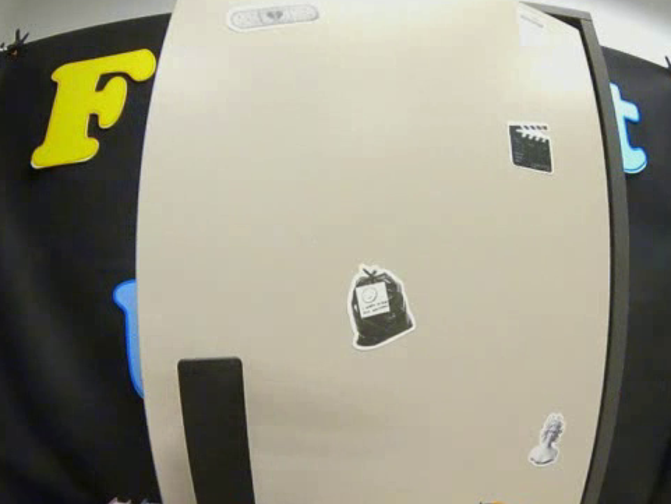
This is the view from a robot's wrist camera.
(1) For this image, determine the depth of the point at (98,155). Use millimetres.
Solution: approximately 791mm
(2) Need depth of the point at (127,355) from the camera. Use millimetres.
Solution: approximately 750mm
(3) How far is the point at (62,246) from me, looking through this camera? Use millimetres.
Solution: approximately 767mm
